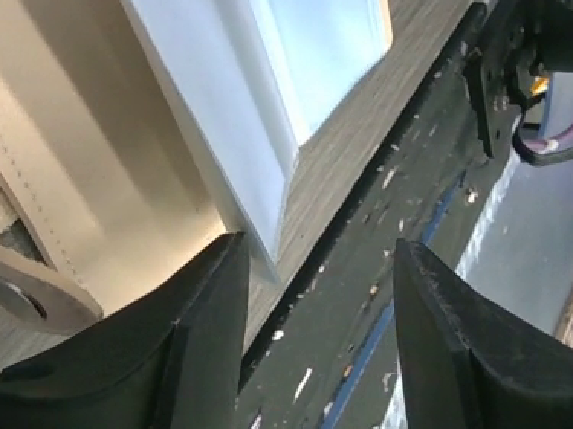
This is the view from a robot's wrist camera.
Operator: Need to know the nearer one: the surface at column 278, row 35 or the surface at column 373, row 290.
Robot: the surface at column 278, row 35
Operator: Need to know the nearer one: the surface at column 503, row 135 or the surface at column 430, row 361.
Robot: the surface at column 430, row 361
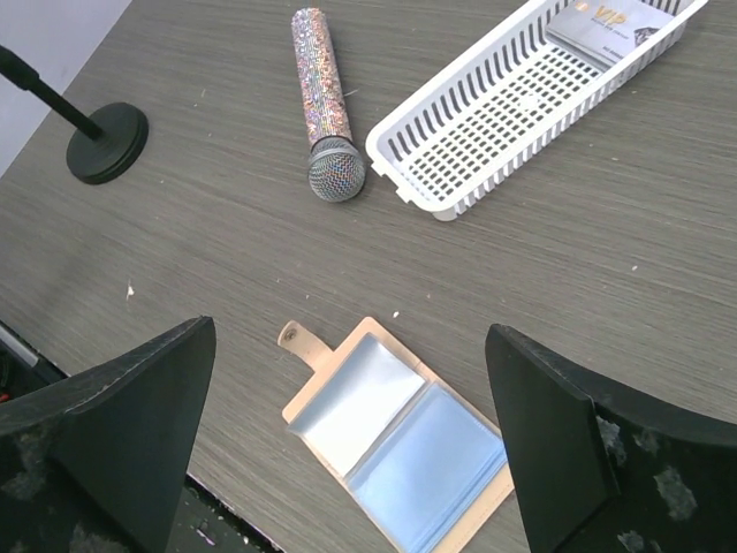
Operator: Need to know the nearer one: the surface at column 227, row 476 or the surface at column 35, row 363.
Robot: the surface at column 227, row 476
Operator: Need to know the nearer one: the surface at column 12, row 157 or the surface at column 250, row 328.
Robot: the surface at column 250, row 328
